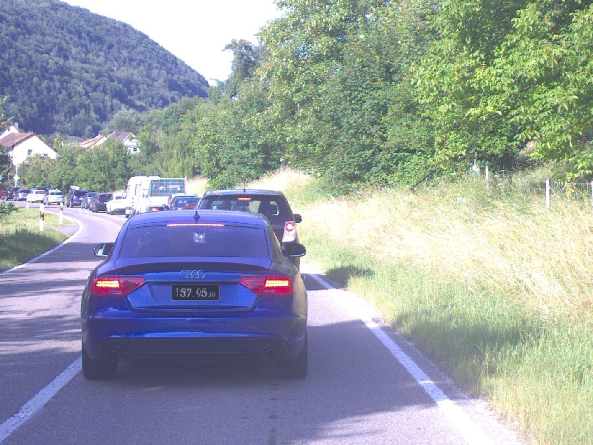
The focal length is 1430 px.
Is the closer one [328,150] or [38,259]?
[38,259]

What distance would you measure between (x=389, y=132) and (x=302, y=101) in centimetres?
1200

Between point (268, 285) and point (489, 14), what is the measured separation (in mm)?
20246

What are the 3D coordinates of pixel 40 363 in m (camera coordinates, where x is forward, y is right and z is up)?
(12.97, -2.30, -1.26)

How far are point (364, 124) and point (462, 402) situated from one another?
144ft

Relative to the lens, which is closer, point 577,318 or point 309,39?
point 577,318

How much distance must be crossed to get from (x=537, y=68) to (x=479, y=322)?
13645mm

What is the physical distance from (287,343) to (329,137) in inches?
2036

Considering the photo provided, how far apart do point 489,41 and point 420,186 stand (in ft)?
52.5

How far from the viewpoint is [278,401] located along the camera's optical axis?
10.6m

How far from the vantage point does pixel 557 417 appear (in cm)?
935

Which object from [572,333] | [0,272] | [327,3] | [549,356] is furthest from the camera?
[327,3]

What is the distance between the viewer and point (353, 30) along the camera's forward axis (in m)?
62.0

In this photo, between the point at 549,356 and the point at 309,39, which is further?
the point at 309,39

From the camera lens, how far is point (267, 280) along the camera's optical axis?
1084 centimetres

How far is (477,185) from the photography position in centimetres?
3891

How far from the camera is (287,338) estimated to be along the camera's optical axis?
35.5 feet

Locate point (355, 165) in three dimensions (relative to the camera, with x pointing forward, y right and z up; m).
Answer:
(56.08, 2.32, 2.22)

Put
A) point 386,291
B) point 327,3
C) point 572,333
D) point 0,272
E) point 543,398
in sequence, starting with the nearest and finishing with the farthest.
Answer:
point 543,398 < point 572,333 < point 386,291 < point 0,272 < point 327,3

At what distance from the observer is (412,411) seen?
10195mm

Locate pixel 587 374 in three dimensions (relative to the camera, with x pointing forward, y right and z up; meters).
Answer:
(11.08, 2.26, -1.17)

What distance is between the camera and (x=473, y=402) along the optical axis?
10.8 m

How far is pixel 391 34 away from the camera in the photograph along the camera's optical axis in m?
56.0
